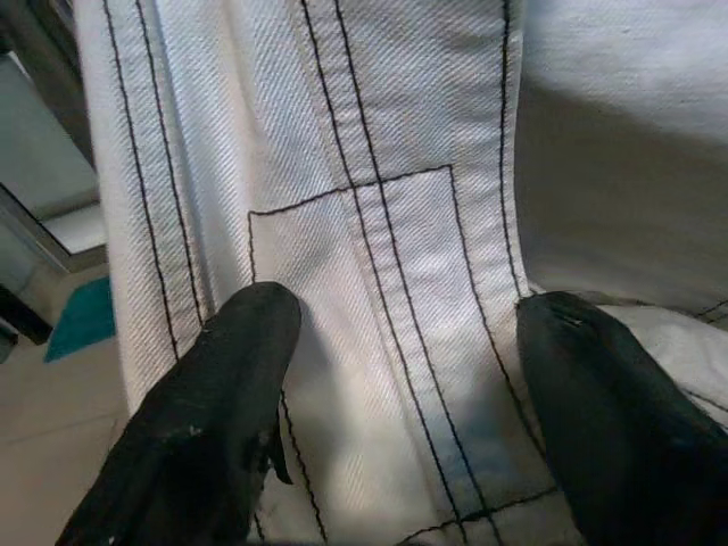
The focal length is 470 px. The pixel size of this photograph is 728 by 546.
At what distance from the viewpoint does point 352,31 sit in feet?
0.278

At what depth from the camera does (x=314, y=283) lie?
0.322ft

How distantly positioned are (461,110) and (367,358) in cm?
5.6

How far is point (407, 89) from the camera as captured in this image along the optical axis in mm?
88

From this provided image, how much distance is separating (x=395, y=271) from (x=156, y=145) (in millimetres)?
56

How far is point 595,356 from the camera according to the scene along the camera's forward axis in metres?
0.073

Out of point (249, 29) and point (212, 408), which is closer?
point (212, 408)

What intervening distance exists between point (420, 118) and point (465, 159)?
13mm

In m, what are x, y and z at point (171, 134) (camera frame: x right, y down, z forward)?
(-0.040, -0.028, 0.094)

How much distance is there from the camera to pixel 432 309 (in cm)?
10.3

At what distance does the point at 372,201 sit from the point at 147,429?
58mm

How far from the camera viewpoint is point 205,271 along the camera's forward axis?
0.313ft

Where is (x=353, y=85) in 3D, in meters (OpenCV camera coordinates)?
(-0.003, -0.036, 0.088)

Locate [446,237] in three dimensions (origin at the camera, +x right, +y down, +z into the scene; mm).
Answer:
(17, -8, 101)

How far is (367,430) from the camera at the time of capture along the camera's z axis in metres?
0.110

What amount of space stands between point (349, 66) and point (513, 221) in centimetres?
5.0

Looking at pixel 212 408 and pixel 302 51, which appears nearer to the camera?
pixel 212 408

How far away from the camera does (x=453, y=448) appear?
0.322 feet

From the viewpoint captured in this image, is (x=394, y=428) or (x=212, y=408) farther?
(x=394, y=428)

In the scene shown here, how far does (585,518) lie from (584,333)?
0.095 feet

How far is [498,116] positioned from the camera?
9.4 cm
